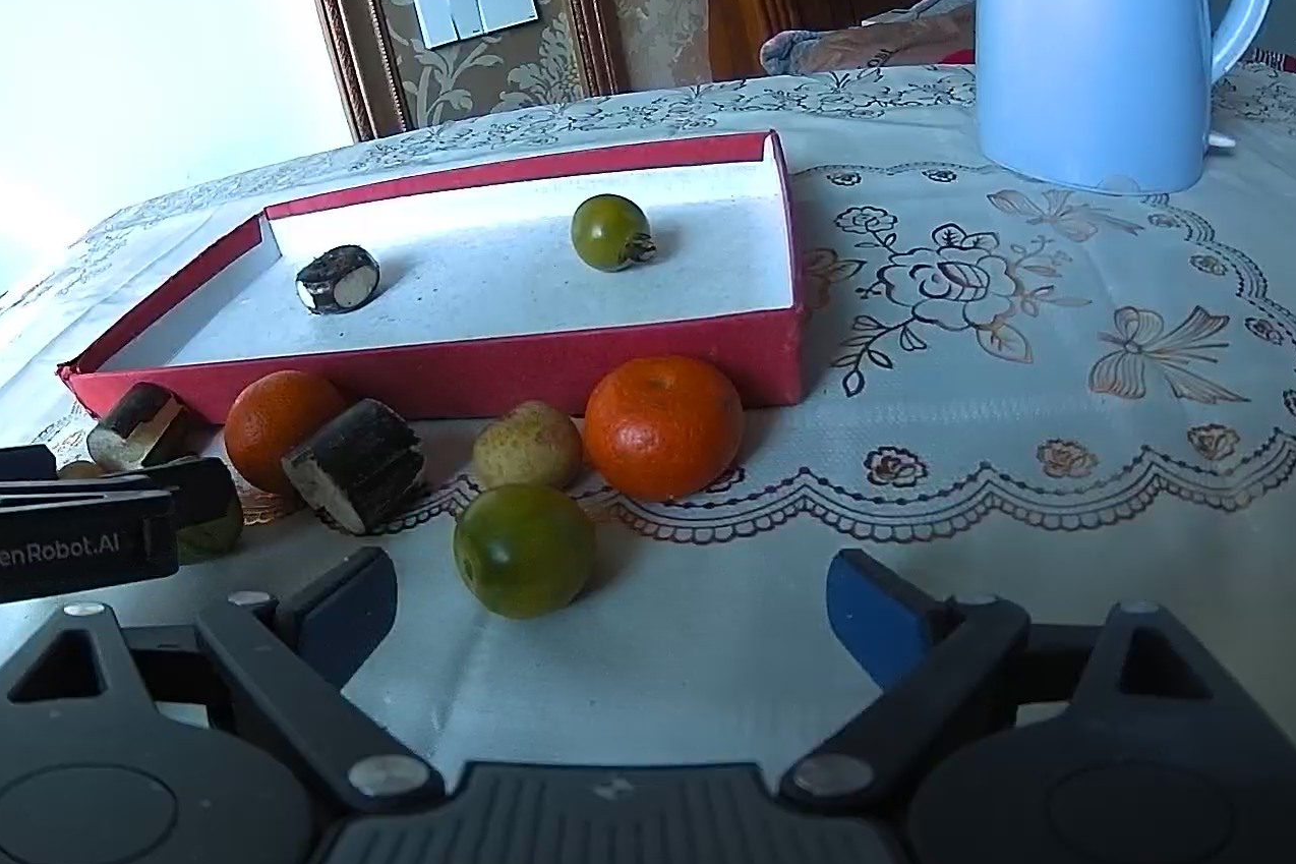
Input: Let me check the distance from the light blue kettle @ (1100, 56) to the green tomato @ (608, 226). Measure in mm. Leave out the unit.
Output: 275
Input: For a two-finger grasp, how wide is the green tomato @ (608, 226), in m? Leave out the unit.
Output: 0.033
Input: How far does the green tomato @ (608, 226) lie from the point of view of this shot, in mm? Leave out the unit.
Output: 317
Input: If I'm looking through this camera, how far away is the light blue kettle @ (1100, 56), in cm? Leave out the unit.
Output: 31.0
